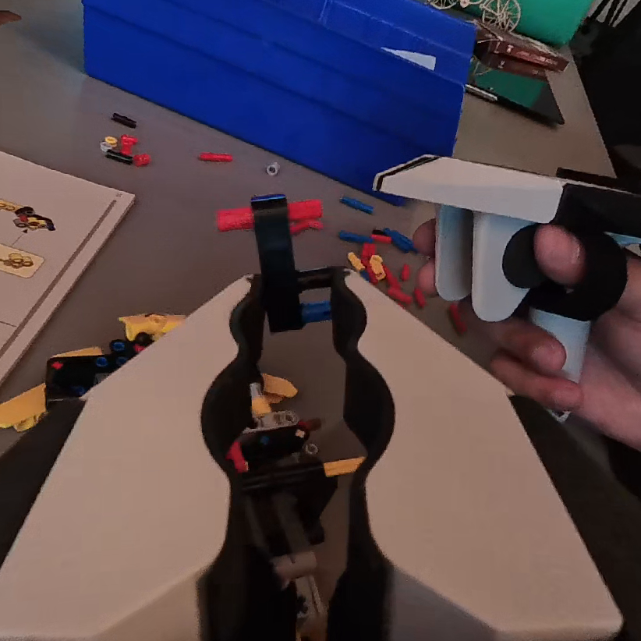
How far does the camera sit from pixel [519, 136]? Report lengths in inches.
About 29 inches

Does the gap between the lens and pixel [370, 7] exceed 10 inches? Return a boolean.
True

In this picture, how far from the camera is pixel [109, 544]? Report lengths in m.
About 0.07 meters

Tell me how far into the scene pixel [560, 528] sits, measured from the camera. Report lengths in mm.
About 75 millimeters

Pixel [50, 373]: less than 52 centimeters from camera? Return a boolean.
True

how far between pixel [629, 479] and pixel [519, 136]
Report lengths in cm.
About 52 centimeters

